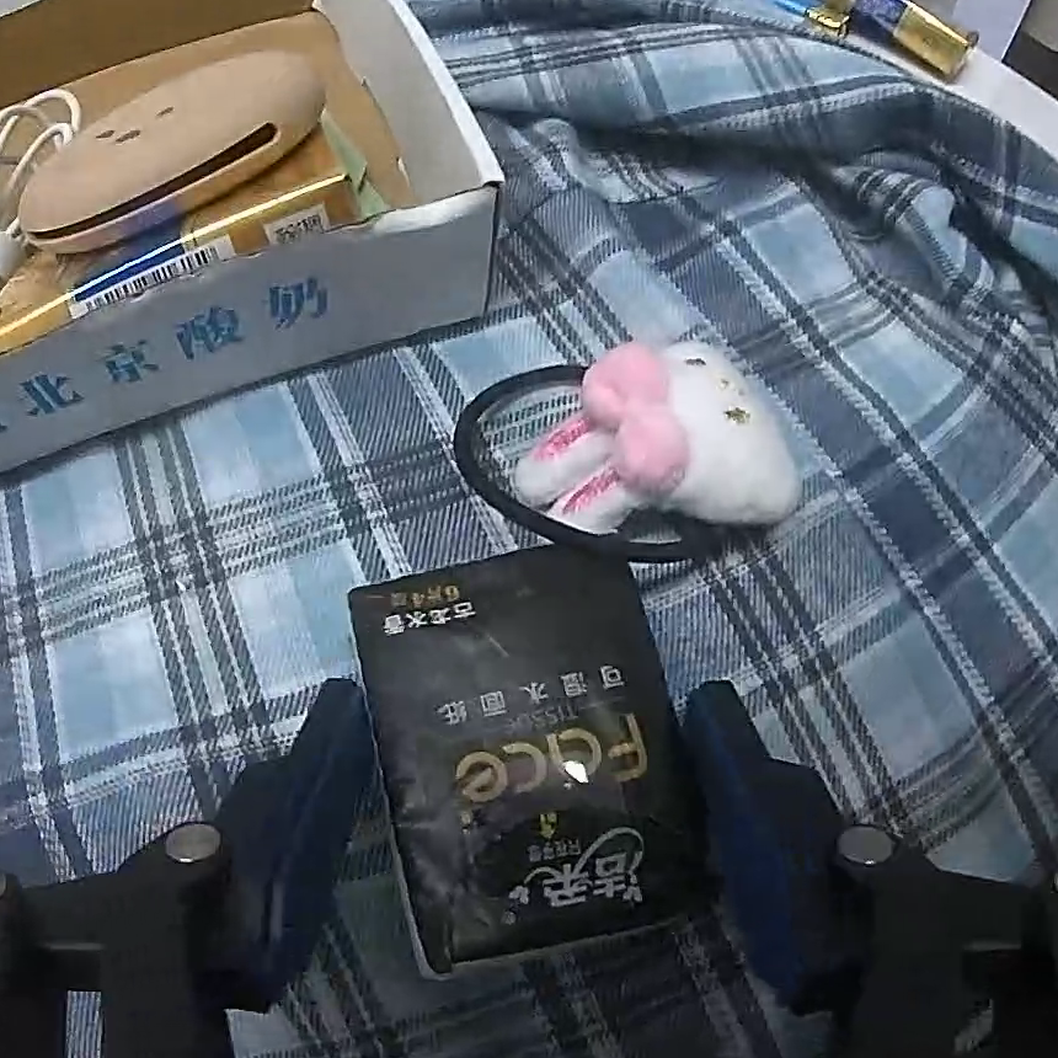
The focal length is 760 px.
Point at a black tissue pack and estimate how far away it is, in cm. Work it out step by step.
Location: (539, 780)
Edge pixels: (385, 785), (674, 718)
Apparent size = √((674 − 385)² + (785 − 718)²) = 297 px
Real size ≈ 4.6 cm
Distance = focal length × real size / apparent size = 760 × 4.6 / 297 = 11.8 cm
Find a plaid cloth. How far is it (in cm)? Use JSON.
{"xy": [1031, 575], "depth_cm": 15.1}
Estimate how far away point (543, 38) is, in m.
0.211
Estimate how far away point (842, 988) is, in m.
0.062
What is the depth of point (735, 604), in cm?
14.5
